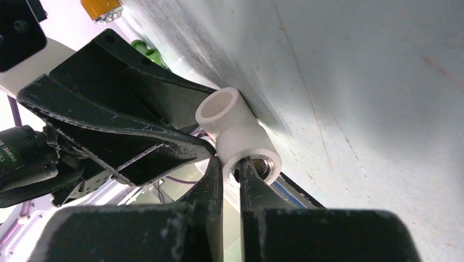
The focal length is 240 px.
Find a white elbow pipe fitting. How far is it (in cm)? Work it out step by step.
Location: (224, 117)
Opposite edges: (217, 155), (264, 130)
Span in the image = √((264 − 217)² + (155 − 130)²) = 53 px
Physical span ≈ 3.2 cm
Depth = focal length × physical span ÷ span in the image = 240 × 3.2 ÷ 53 = 14.5 cm
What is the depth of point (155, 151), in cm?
16.2
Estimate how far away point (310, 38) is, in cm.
6.3
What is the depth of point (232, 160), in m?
0.131
